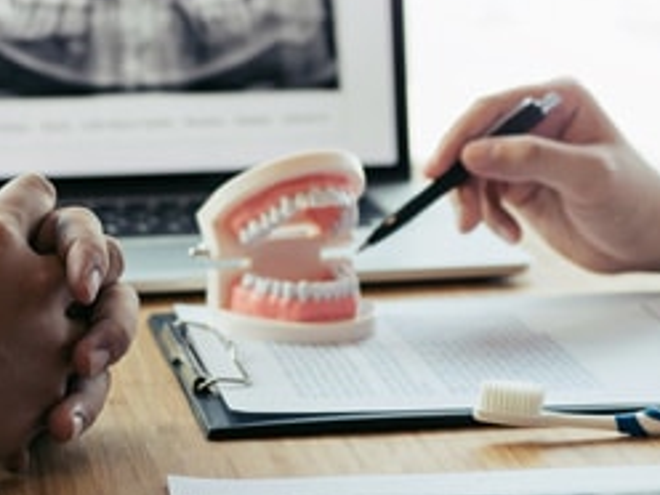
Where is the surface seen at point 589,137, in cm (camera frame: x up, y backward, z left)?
(8, -135, -18)

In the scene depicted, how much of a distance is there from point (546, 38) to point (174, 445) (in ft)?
9.15

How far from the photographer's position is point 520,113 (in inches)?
51.6

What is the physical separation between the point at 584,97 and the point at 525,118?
0.05m

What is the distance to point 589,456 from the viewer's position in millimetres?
932

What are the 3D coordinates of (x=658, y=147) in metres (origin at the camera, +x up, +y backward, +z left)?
(0.17, -3.23, -0.55)

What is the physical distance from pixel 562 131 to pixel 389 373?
342 millimetres

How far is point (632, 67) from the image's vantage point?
360 centimetres

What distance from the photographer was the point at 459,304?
1.27 meters

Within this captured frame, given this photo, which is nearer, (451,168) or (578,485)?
(578,485)

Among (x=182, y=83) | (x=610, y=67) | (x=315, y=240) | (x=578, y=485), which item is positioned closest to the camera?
(x=578, y=485)

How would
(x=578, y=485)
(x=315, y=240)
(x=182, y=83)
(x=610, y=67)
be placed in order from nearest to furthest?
(x=578, y=485) → (x=315, y=240) → (x=182, y=83) → (x=610, y=67)

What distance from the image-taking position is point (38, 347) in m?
0.93

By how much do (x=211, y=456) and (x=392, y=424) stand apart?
10cm

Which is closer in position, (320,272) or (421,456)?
(421,456)

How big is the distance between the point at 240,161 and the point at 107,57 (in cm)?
14

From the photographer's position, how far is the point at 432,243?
141cm

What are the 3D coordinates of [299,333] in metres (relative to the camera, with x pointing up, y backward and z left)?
(-0.05, -1.14, 0.02)

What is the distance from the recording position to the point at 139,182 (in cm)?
155

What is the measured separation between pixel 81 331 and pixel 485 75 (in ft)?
8.66

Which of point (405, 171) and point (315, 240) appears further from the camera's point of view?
point (405, 171)

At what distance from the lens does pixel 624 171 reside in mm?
1310

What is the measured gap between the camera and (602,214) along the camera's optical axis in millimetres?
1307
